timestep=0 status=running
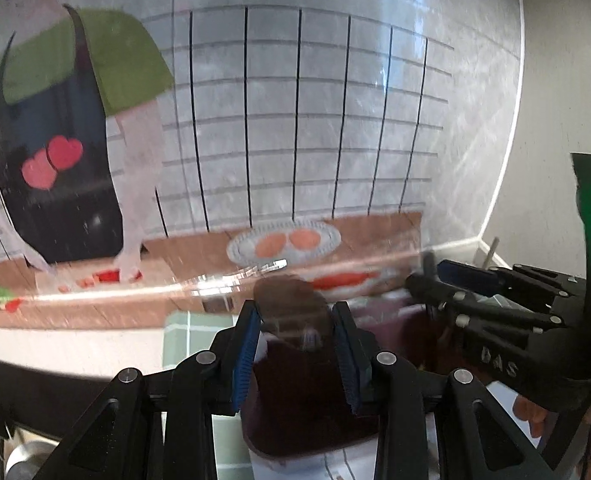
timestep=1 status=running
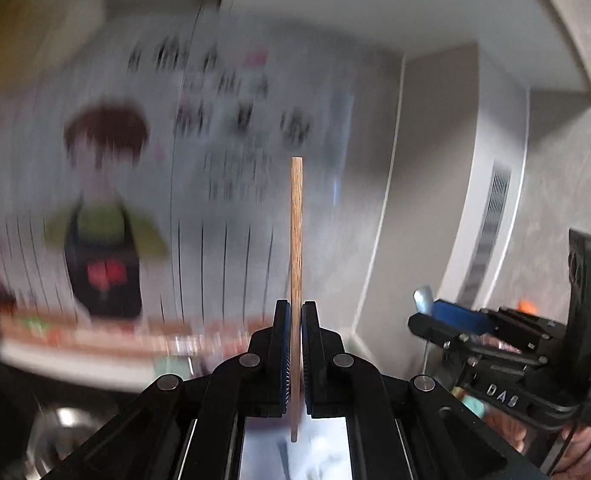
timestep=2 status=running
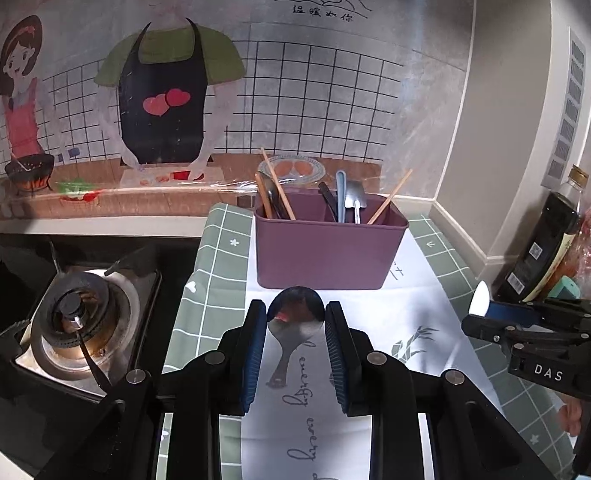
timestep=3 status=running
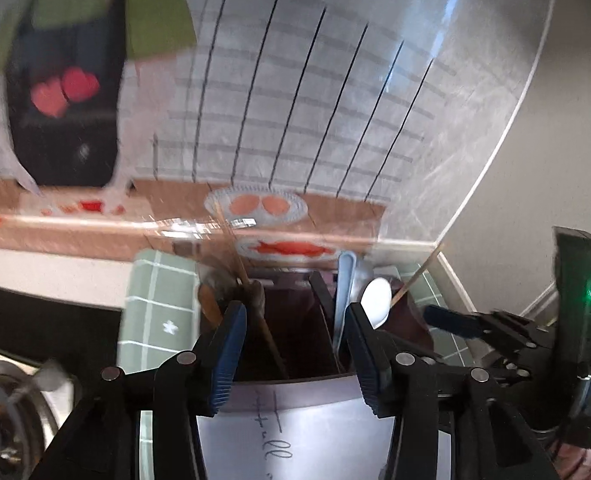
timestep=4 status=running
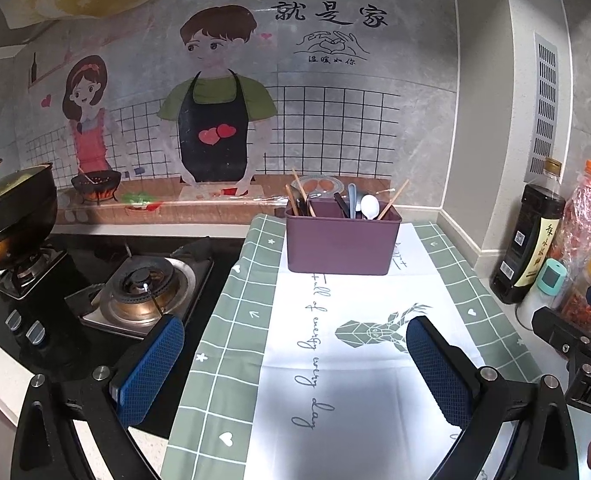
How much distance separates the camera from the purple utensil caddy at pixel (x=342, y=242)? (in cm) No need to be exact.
42 cm

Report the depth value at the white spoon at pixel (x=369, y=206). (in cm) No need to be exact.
45 cm

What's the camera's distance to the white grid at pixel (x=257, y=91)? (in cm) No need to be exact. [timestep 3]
20 cm

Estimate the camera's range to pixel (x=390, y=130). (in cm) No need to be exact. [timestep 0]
22 cm

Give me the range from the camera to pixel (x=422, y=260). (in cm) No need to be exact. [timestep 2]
42 cm

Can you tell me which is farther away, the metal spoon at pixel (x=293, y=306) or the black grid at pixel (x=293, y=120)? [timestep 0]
the black grid

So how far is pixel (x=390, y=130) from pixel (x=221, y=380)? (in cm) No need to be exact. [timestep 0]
24 cm

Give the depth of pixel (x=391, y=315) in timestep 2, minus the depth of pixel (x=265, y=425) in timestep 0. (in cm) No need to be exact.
21 cm

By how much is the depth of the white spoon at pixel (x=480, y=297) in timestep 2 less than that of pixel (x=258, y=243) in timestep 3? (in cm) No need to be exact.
14 cm

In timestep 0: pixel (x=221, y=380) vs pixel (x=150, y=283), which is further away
pixel (x=150, y=283)

